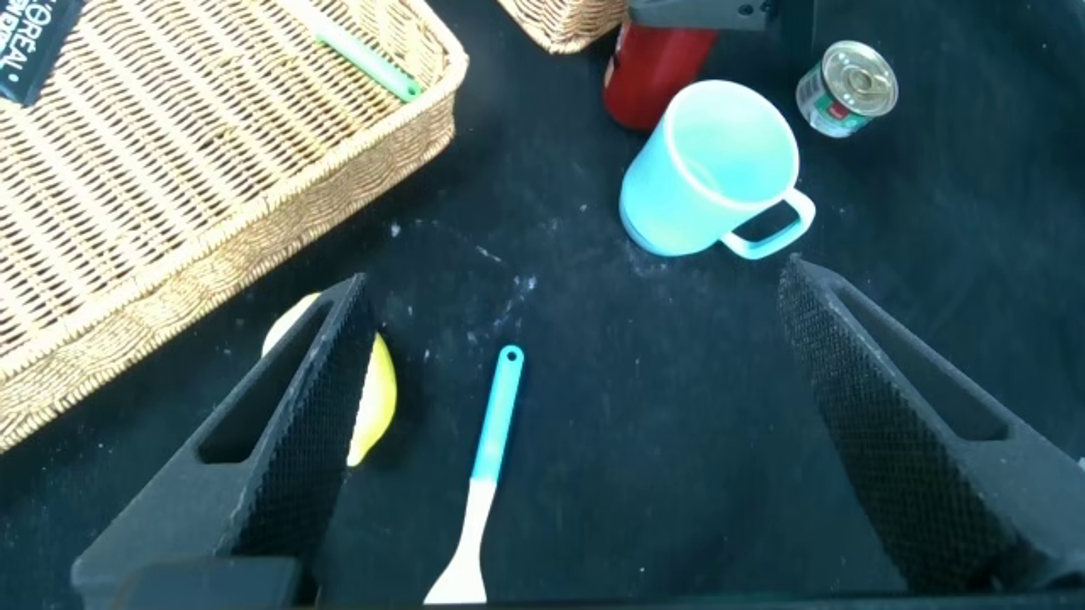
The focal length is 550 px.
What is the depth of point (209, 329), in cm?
30.2
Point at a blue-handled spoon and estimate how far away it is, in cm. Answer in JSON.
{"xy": [465, 578], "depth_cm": 29.2}
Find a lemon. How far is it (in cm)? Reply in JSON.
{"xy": [378, 390], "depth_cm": 26.8}
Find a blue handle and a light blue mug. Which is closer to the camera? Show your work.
Blue handle: at (511, 361), depth ≈ 31.6 cm
Light blue mug: at (714, 170), depth ≈ 34.8 cm
Comparison: 31.6 < 34.8
Closer: blue handle
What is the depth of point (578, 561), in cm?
30.9
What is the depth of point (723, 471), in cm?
34.2
